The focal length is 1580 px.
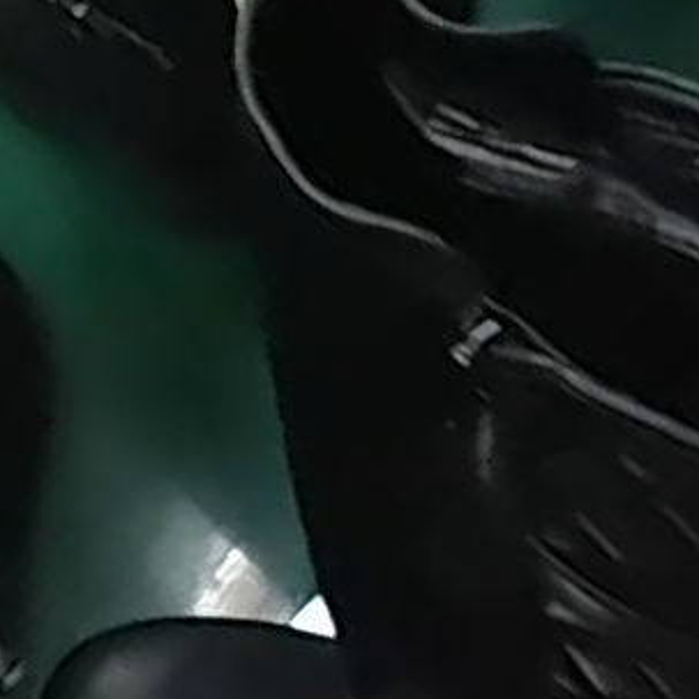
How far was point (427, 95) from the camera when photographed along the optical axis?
0.301 m

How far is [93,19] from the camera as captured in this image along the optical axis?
0.656 meters

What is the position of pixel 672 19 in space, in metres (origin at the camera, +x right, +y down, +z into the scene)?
(0.203, -0.208, 0.970)

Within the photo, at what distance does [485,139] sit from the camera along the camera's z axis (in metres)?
0.296

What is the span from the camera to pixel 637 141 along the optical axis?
27.9 centimetres

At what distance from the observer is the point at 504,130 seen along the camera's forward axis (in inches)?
11.63

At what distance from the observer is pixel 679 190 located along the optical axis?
27.9cm

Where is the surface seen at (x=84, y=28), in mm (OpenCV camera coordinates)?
(-109, -133, 661)

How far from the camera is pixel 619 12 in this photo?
3.209ft

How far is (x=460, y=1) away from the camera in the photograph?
0.826m

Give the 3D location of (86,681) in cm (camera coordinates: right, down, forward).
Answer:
(-8.5, 10.9, 54.5)

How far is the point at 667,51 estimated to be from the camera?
993 millimetres
